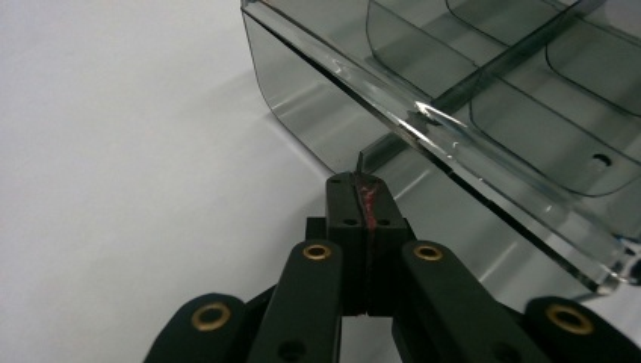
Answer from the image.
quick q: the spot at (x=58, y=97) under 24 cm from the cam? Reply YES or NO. YES
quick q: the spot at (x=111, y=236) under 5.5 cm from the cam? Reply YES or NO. NO
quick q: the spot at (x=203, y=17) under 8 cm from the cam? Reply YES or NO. NO
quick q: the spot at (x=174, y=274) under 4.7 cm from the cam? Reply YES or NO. NO
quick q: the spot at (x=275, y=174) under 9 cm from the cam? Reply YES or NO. NO
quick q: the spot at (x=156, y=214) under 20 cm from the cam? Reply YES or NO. YES
